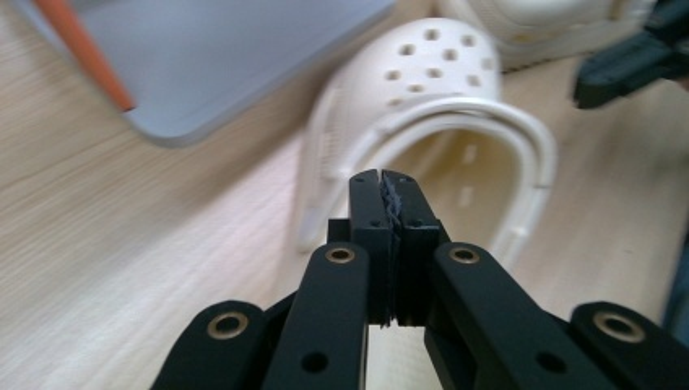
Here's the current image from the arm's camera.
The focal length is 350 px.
From where the picture was taken, pixel (605, 343) is about 2.1 inches away.
From the viewpoint of this photo, pixel (130, 340) is 6.4 inches away.
Looking at pixel (540, 303) and pixel (281, 293), the one further back is pixel (540, 303).
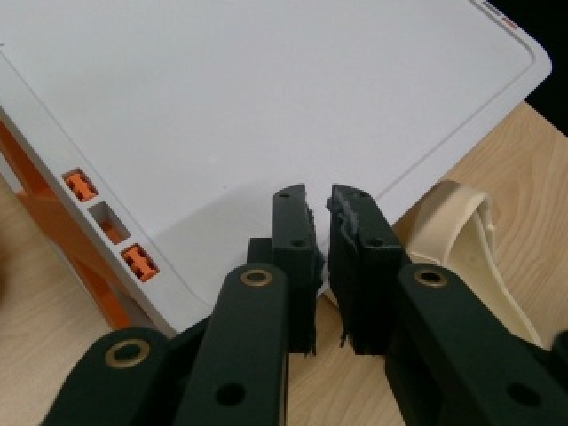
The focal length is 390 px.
From where the picture was taken, pixel (538, 220) is about 15.9 inches away.
From the viewpoint of this photo, pixel (187, 286) is 3.6 inches away.
Looking at pixel (284, 34) and pixel (68, 274), the one further back is pixel (68, 274).
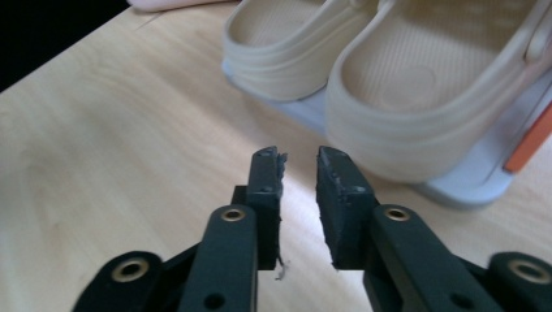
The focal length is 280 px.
From where the picture was taken, pixel (500, 174) is about 6.2 inches away.
From the viewpoint of this photo, pixel (296, 183) is 7.7 inches away.
Looking at pixel (198, 25) and pixel (413, 207), the one further back is pixel (198, 25).
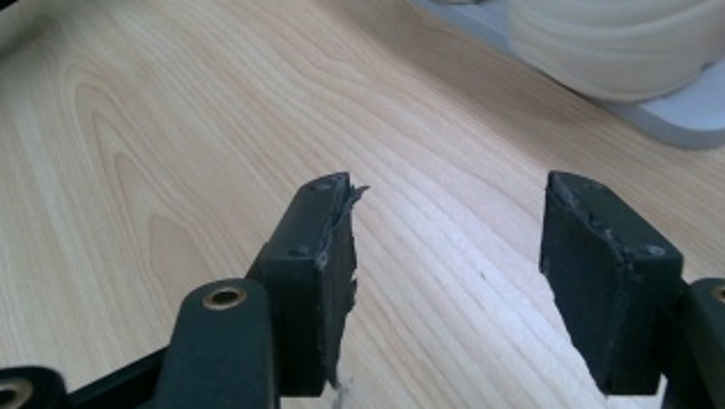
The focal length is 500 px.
From where the picture was taken, pixel (77, 279) is about 10.1 inches away.
From the viewpoint of this photo, pixel (196, 226) is 9.9 inches away.
Looking at pixel (263, 210) and pixel (650, 371), the one further back is pixel (263, 210).
